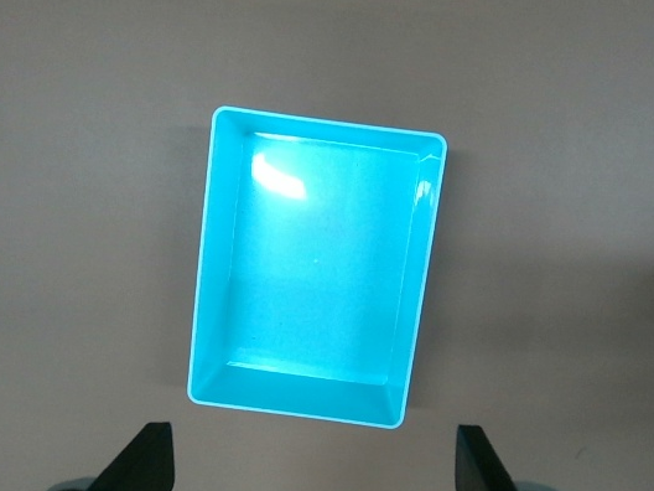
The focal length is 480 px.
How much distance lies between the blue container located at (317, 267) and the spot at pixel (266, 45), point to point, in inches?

As the crow flies, the blue container located at (317, 267) to the spot at pixel (266, 45) is 10.7 inches.

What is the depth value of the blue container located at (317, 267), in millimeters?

The blue container located at (317, 267) is at a depth of 605 millimeters.

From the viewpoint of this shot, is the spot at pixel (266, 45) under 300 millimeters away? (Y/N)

N.

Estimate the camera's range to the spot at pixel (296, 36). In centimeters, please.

From the lens, the spot at pixel (296, 36) is about 58.1 centimeters away.

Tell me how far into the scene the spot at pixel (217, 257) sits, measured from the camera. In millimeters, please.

In this image, the depth of the spot at pixel (217, 257) is roughly 555 millimeters.

